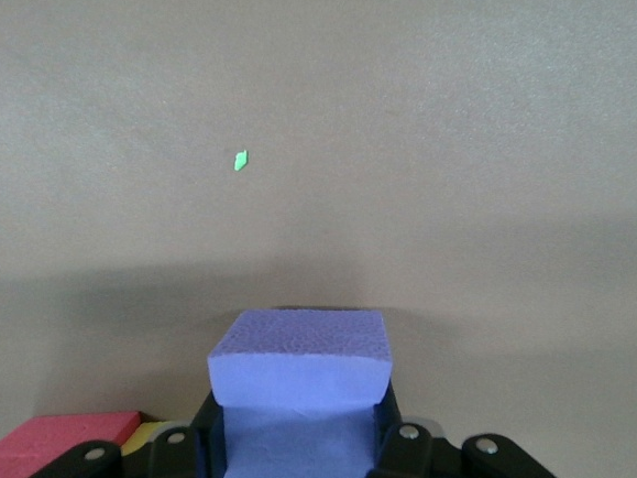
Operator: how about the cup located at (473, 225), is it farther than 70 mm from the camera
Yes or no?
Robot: Cup not found
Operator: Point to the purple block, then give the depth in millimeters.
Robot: (300, 356), 122 mm
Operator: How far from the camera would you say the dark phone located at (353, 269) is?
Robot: Not in the image
